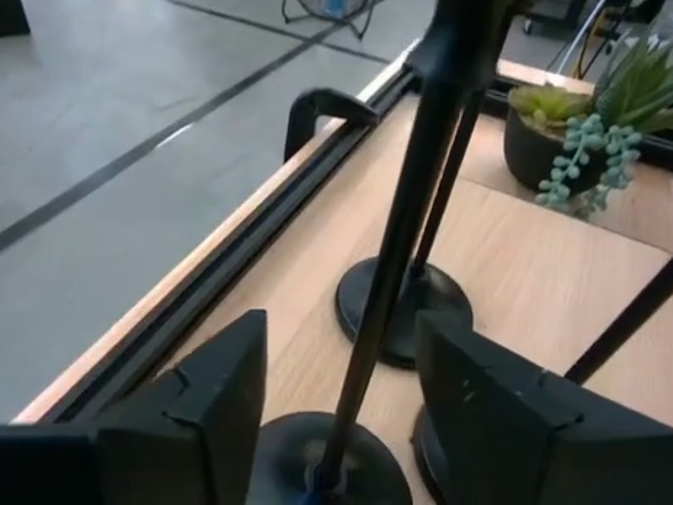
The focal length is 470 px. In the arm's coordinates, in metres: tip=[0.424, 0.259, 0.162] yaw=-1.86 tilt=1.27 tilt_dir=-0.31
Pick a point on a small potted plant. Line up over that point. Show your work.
Small potted plant: pixel (580, 120)
Where the gripper would land: (331, 399)
Offset right in the picture ≈ 0.213 m
Offset up in the picture ≈ 0.280 m
Picture right, in the arm's axes = (cos(yaw), sin(yaw)) = (cos(-1.86), sin(-1.86)) = (-0.285, -0.958)
Picture up, in the arm's axes = (-sin(yaw), cos(yaw)) = (0.958, -0.285)
Move = offset right × picture right + offset up × picture up = 0.213 × (-0.285, -0.958) + 0.280 × (0.958, -0.285) = (0.208, -0.284) m
Target = tip + move = (0.424, 0.259) + (0.208, -0.284) = (0.632, -0.025) m
Length of the move = √(0.208² + (-0.284)²) = 0.352 m
Lined up before the move (within 0.02 m)? 0.352 ≥ 0.02, so no
